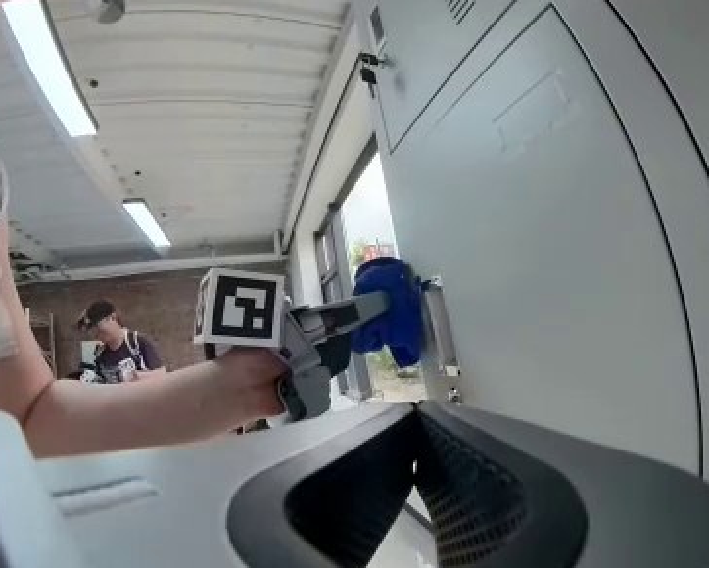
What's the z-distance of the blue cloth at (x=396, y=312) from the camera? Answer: Around 34.1 cm.
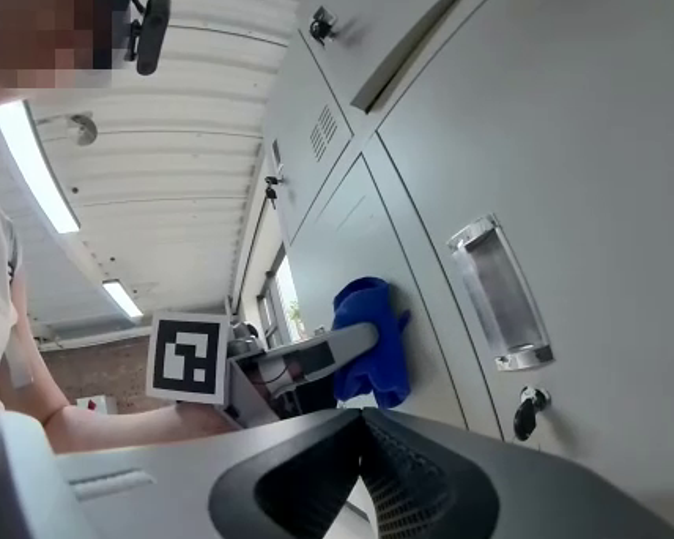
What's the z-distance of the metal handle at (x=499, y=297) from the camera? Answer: Around 13.9 cm.
